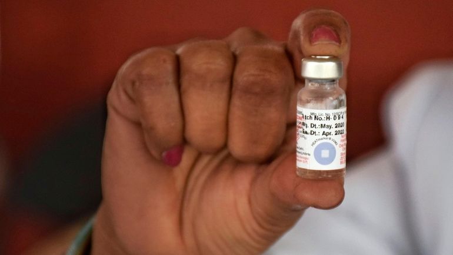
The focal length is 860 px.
Question: Give an estimate of the overall length of the vaccine vial at (320, 119). Use a full sentence.
Answer: The overall length of the vaccine vial at (320, 119) works out to 0.039 meters.

Question: Give an estimate of the overall length of the metal cap on vial at (322, 68). Use a full sentence.
Answer: The overall length of the metal cap on vial at (322, 68) works out to 0.013 meters.

Question: How much jaw opening does the vial label require? Use a full sentence.
Answer: In reality, the vial label is 0.019 meters wide.

Question: How wide must the gripper open to fit around the vaccine vial at (320, 119)? Use a full sentence.
Answer: Width-wise, the vaccine vial at (320, 119) comes in at 0.015 meters.

Question: The metal cap on vial at (322, 68) to the vaccine vial at (320, 119), how far? Reply in plain English.
Answer: Straight-line distance, the metal cap on vial at (322, 68) to the vaccine vial at (320, 119): 0.016 meters.

Question: The vial label — depth? Use a full sentence.
Answer: Measured from the camera, the vial label is 0.274 meters away.

